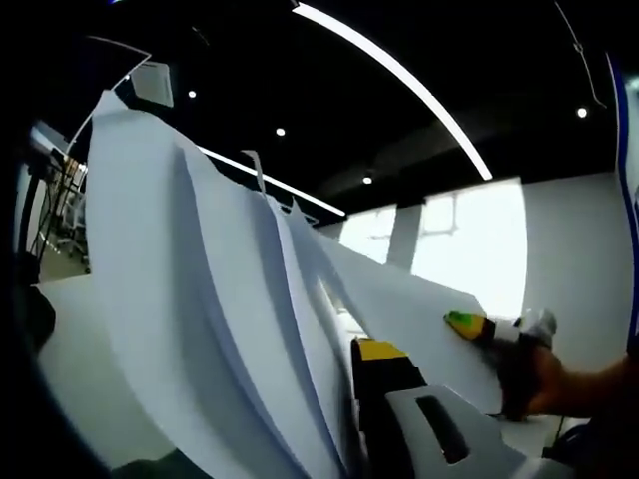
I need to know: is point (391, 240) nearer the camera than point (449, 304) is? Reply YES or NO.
NO

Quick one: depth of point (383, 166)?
3.09 metres

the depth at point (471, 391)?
0.15 metres

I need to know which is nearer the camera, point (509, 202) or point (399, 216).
point (509, 202)

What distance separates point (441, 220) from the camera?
2.92 metres

